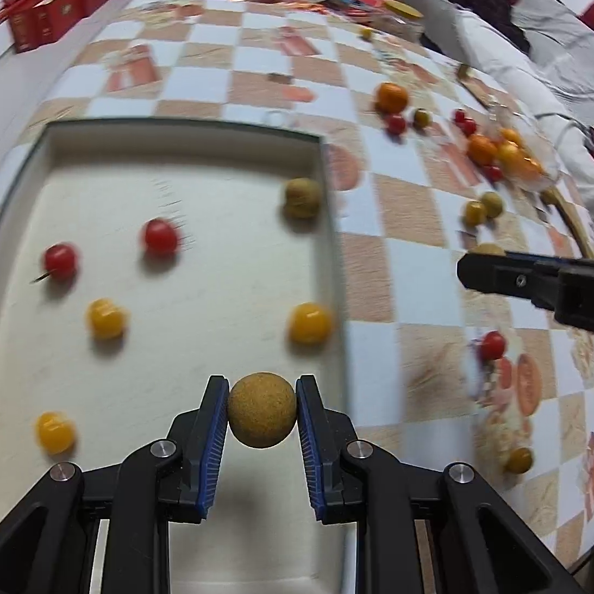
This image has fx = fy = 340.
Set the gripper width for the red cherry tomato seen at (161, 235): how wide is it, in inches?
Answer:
Around 0.8 in across.
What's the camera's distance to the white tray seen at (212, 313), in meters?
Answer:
0.190 m or so.
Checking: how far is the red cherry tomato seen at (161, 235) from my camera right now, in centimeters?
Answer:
Looks like 18.2 cm.
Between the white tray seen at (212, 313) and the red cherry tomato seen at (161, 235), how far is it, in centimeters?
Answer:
I'd say 5.4 cm.
